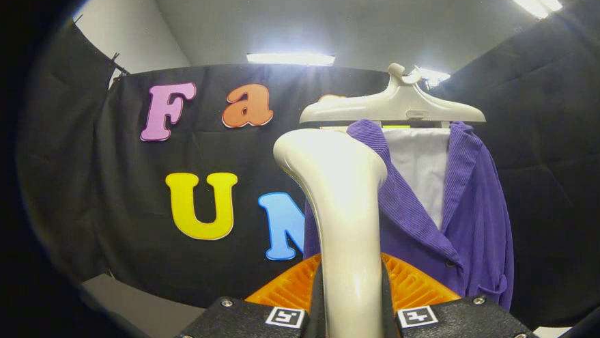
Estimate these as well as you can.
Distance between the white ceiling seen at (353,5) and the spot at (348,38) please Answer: 0.7 m.
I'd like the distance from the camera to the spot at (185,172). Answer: 0.8 m.
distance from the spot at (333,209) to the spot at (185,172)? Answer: 0.9 m.
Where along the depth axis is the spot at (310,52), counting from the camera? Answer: 2.7 m.
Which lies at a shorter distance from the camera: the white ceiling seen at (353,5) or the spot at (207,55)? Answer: The white ceiling seen at (353,5).
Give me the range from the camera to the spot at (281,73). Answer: 1.0 m.
